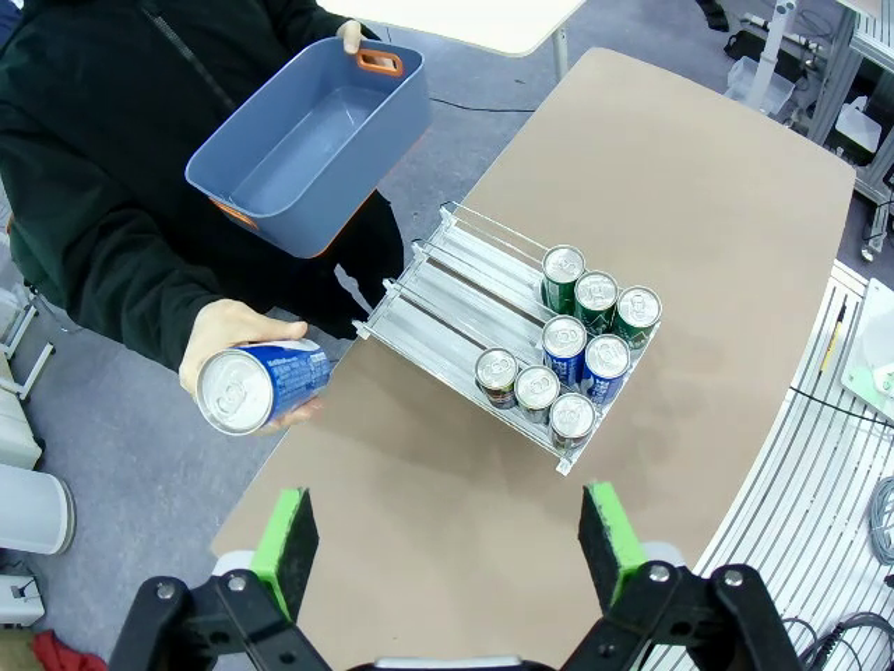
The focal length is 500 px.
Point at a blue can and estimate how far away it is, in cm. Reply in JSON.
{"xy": [563, 332], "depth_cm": 56.1}
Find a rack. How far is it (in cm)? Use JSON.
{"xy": [467, 294], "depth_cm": 75.3}
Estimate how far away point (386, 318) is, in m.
0.768
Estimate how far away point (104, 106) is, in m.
0.480
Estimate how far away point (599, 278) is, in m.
0.573
